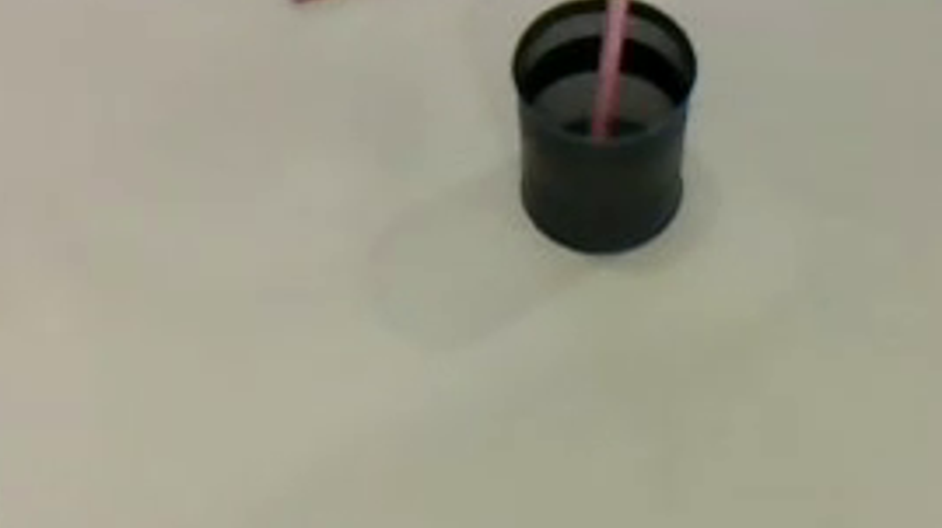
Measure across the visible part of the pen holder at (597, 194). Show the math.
Real size ≈ 7.3 cm
Edge pixels: (520, 125), (684, 125)
Size in the image = 684 − 520 = 164 px
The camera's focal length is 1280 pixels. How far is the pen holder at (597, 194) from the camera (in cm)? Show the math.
Distance = focal length × real size / size in the image = 1280 × 7.3 / 164 = 57.0 cm
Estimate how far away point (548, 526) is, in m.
0.570
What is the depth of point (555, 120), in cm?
54.7
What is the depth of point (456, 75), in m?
0.664
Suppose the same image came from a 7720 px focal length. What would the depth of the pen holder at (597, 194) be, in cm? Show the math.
Distance = focal length × real size / size in the image = 7720 × 7.3 / 164 = 343.6 cm
